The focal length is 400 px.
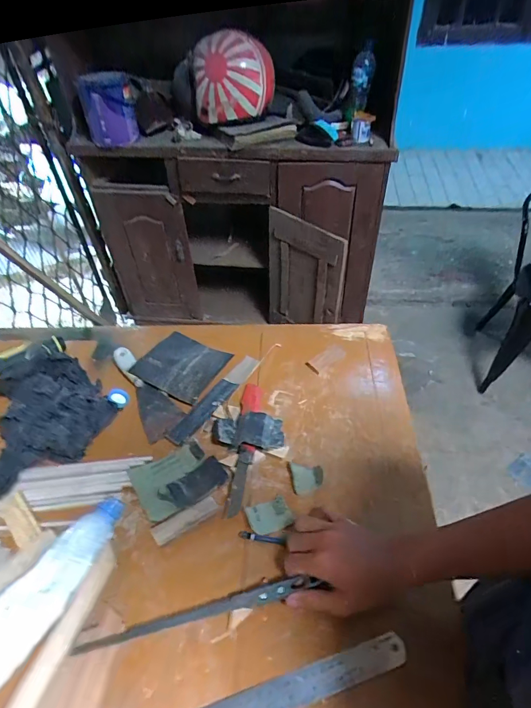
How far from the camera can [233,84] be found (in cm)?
106.3

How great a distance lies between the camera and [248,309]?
1.65m

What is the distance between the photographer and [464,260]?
223.1cm

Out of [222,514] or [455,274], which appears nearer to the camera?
[222,514]

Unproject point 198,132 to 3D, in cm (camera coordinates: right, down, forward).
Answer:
(-20.0, -65.9, 119.0)

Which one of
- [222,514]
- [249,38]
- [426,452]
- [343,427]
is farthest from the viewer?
[426,452]

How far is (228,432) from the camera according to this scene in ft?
1.96

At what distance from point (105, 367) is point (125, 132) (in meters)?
0.80

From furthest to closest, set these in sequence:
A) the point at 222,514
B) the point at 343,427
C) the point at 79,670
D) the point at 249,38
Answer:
the point at 249,38 → the point at 343,427 → the point at 222,514 → the point at 79,670

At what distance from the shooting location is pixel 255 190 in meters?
1.22

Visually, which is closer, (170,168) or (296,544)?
(296,544)

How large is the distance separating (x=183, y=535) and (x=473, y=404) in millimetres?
1423

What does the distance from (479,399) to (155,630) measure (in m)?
1.51

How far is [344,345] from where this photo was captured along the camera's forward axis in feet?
2.45

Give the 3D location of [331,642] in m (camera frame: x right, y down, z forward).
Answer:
(0.071, 0.314, 0.435)

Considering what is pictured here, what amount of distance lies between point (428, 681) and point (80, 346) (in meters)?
0.72

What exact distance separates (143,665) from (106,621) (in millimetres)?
62

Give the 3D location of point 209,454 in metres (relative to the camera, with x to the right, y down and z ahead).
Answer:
(-0.084, 0.150, 0.599)

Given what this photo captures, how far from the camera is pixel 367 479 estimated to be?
564 mm

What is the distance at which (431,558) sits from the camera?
1.348ft

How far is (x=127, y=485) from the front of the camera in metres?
0.56

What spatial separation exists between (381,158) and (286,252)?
1.246 ft

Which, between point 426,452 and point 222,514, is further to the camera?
point 426,452
